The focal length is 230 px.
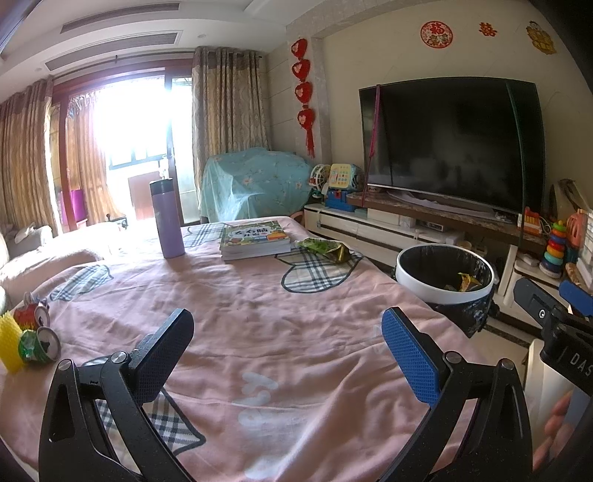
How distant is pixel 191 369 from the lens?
0.21m

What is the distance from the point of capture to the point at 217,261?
48.8 cm

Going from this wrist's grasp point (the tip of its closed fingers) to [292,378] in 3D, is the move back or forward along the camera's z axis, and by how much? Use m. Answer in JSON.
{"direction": "forward", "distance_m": 0.073}

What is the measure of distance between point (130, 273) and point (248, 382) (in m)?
0.41

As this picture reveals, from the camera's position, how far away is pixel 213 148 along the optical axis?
2.31 m

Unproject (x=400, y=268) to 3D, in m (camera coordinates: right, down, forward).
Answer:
(0.196, 0.041, 0.357)

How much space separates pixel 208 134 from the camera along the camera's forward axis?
7.311 ft

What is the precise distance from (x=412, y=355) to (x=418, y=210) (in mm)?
1193

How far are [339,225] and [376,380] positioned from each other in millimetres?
1436

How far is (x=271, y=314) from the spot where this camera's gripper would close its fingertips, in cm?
19.2

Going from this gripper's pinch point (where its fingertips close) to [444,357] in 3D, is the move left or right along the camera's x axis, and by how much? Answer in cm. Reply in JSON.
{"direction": "right", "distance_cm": 5.9}

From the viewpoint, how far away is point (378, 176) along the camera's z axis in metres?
1.43

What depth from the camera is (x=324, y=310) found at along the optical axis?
1.017 ft

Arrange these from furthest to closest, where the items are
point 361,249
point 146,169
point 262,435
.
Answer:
point 146,169, point 361,249, point 262,435

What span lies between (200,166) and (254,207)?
3.368ft

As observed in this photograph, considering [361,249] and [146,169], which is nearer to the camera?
[361,249]

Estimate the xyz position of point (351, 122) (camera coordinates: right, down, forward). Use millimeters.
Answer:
(543, -1000, 1636)

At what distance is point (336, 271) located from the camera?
1.357 ft

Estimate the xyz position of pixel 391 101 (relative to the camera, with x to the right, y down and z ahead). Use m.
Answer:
(0.674, -0.908, 1.132)

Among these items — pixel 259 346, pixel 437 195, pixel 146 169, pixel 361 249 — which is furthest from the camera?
pixel 146 169

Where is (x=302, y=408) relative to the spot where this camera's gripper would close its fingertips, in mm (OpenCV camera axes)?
(15, 113, 37)

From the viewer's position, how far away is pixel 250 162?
200.0 cm

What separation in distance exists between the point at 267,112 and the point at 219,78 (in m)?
0.76

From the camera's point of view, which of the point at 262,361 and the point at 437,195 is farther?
the point at 437,195

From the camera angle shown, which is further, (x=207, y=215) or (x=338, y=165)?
(x=207, y=215)

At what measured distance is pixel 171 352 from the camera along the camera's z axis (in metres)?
0.08

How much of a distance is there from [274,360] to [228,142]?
2.58 metres
